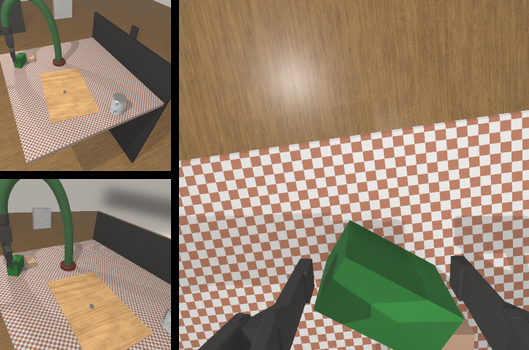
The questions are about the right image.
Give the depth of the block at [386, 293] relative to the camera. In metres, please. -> 0.154
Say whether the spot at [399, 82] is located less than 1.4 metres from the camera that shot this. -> yes
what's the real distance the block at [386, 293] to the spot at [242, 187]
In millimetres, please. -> 158
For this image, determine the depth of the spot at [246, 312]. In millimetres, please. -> 237
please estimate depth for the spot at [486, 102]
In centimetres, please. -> 95.9
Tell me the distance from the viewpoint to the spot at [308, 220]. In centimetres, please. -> 21.6
